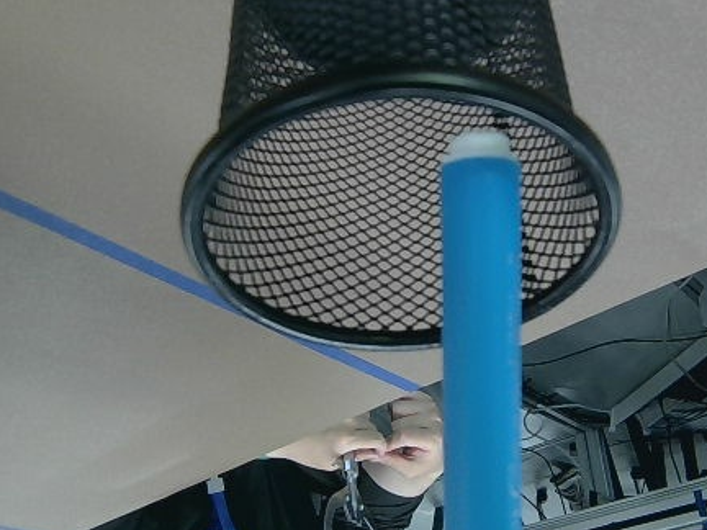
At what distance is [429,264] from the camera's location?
0.669 feet

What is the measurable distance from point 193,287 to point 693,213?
21.6cm

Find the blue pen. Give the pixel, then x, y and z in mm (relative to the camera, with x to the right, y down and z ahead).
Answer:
(481,411), at (20, 22, 113)

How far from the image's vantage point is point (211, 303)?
35.6 cm

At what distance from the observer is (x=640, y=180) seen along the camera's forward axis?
0.935 ft

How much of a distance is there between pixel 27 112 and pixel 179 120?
48 millimetres

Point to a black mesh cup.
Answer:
(385, 33)

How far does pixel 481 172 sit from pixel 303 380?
325mm

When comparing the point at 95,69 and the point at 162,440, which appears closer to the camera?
the point at 95,69

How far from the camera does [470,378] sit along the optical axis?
0.369 feet

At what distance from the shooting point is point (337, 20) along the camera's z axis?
0.143 metres

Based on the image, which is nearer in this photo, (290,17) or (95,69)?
(290,17)

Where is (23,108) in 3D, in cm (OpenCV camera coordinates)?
(-10.7, -5.1, 25.9)

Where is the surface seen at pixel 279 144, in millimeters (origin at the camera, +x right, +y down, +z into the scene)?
(-19, -31, 199)

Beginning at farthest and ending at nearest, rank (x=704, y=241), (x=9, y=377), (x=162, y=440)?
(x=162, y=440) > (x=9, y=377) > (x=704, y=241)

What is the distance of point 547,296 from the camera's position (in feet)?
0.589

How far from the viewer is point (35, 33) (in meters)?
0.235

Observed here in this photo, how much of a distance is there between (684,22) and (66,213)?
0.757ft

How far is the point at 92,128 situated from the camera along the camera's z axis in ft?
0.874
